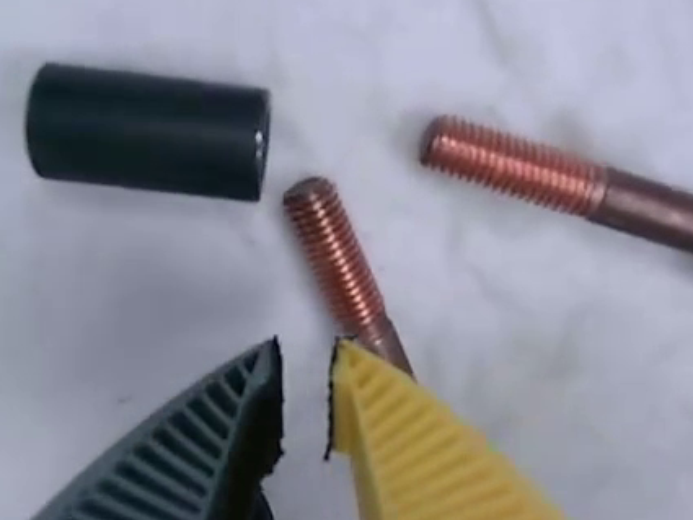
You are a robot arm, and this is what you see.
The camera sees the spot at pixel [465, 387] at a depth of 5.9 inches.
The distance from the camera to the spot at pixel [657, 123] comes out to 5.0 inches.
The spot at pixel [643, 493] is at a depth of 6.3 inches.
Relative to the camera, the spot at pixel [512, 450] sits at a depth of 6.1 inches.
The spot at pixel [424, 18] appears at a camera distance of 4.7 inches.
